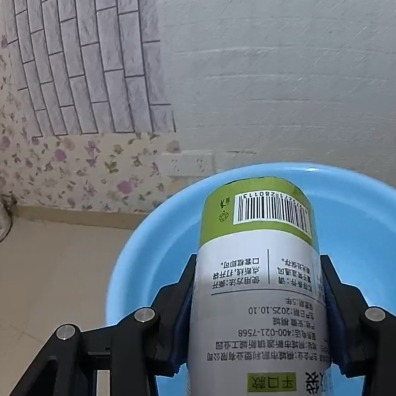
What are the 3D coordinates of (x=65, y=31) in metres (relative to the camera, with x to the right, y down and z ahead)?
(-0.451, -0.503, 0.685)

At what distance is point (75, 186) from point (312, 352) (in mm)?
1205

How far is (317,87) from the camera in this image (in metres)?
0.636

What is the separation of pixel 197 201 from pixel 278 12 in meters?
0.562

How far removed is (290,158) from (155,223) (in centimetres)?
66.9

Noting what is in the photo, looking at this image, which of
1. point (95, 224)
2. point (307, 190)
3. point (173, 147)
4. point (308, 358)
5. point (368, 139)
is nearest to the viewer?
point (308, 358)

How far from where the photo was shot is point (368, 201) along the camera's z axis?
216mm

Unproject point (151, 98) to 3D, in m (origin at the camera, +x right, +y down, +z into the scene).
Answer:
(-0.148, -0.290, 0.781)

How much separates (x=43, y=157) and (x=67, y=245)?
0.430 metres

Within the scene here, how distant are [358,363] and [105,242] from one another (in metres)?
1.247

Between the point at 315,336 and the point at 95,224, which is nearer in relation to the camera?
the point at 315,336

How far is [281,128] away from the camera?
743 millimetres

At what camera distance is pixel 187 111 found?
78.4 cm

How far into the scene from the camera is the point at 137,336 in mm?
69

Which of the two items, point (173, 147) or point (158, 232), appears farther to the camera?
point (173, 147)

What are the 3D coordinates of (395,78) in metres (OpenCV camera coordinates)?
(0.510, -0.327, 0.544)

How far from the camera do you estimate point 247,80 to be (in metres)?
0.678

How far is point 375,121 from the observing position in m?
0.643

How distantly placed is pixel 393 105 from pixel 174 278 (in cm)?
74.1

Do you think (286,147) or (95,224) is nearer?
(286,147)

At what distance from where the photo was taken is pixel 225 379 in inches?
2.40

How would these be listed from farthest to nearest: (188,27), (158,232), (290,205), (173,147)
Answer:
(173,147) → (188,27) → (158,232) → (290,205)

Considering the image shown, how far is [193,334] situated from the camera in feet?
0.256
